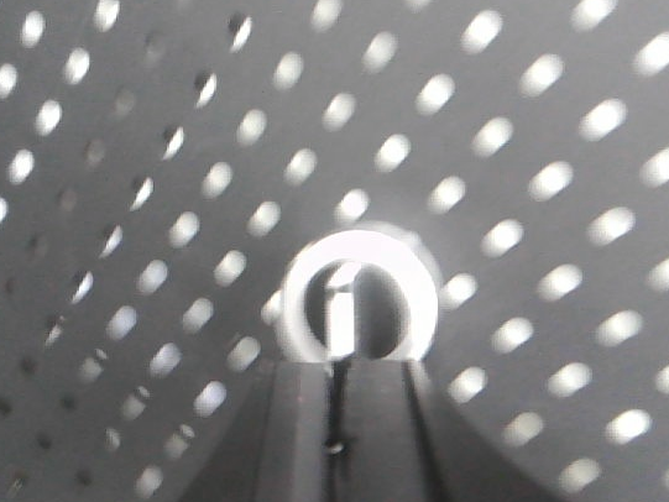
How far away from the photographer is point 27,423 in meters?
0.19

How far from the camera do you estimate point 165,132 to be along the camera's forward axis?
16.8 cm

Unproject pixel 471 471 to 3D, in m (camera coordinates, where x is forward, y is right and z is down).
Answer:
(0.076, 0.017, 0.027)

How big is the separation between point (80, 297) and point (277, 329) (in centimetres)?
5.9

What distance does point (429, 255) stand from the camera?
0.16m

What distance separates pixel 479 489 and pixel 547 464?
95 mm

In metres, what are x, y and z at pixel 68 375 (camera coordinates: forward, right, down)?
(0.185, -0.079, 0.037)

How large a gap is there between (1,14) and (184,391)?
0.386 feet

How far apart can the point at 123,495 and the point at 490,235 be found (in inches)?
5.18

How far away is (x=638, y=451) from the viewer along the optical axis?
0.494 ft

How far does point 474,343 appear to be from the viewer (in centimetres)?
15.7

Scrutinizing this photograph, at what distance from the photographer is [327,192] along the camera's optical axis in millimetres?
161

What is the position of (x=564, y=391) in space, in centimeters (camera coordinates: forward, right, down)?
(15.3, 5.7, 3.5)

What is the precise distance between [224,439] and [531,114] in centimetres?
10.4

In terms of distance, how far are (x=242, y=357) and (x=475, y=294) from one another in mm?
66

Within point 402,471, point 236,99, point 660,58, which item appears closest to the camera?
point 402,471

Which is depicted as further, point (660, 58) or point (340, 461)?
point (660, 58)

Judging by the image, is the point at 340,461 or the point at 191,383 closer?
the point at 340,461

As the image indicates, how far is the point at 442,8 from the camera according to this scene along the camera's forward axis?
14.7 centimetres

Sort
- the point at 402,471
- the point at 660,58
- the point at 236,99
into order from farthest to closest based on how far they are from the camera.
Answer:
1. the point at 236,99
2. the point at 660,58
3. the point at 402,471

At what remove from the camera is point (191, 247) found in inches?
6.75

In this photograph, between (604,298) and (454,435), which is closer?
(454,435)

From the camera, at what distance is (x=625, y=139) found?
0.467 ft
